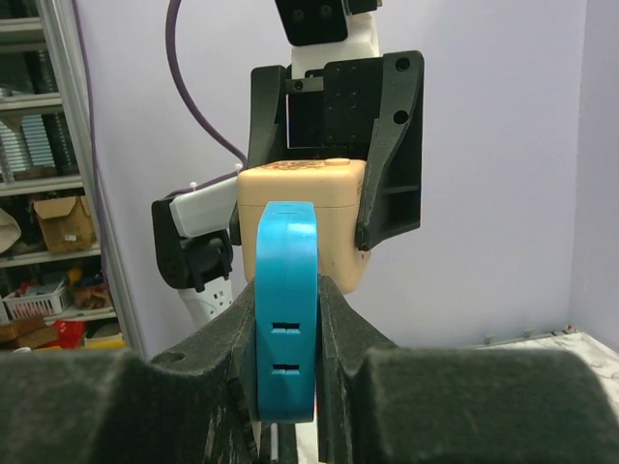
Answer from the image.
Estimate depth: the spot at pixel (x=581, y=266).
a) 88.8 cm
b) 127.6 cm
a) 88.8 cm
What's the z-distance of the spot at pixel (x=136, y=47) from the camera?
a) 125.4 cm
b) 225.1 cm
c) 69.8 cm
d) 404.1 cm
c) 69.8 cm
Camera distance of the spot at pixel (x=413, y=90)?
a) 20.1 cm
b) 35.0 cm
a) 20.1 cm
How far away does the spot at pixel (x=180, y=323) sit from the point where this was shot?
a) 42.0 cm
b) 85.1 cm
b) 85.1 cm
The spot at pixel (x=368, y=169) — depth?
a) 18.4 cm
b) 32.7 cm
a) 18.4 cm
